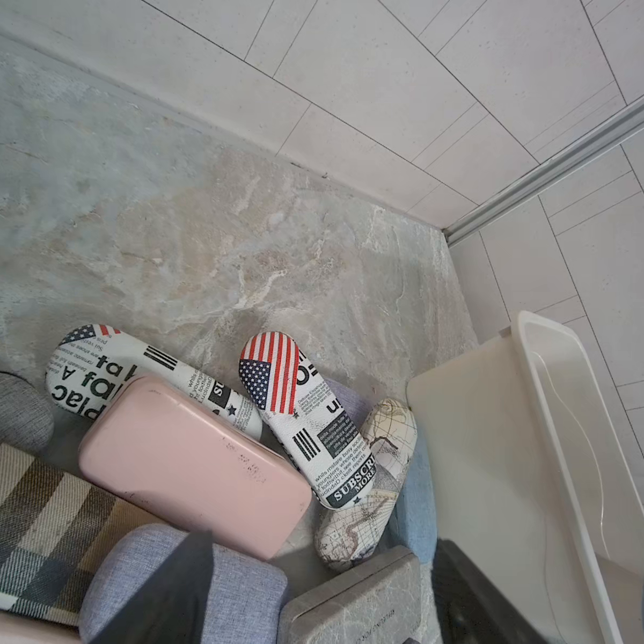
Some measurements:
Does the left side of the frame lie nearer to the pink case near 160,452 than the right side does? yes
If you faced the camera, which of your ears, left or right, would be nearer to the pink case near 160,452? right
